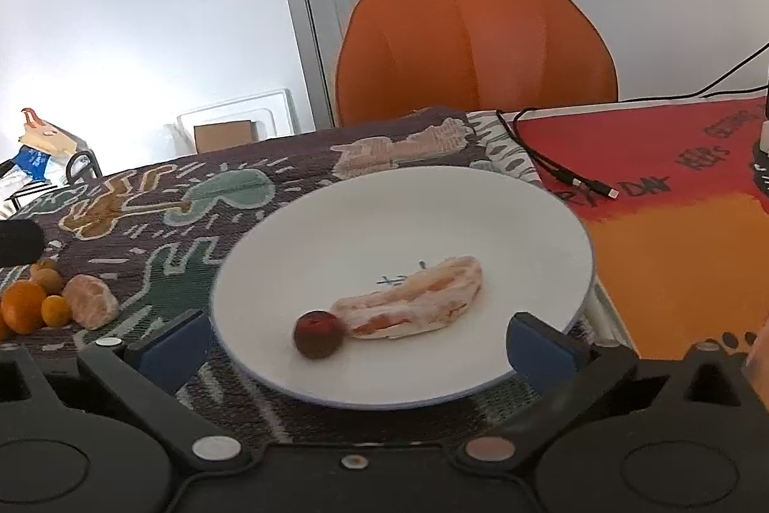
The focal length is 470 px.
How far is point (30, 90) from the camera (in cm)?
174.1
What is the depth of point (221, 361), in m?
0.246
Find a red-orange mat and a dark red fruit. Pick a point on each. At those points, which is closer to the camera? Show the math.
Red-orange mat: pixel (686, 215), depth ~ 29.6 cm
Dark red fruit: pixel (319, 334), depth ~ 22.9 cm
Comparison: 22.9 < 29.6
Closer: dark red fruit
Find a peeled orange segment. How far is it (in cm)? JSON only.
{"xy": [92, 303], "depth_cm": 30.0}
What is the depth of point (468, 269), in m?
0.249
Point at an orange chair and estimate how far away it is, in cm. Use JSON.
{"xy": [474, 46], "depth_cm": 77.8}
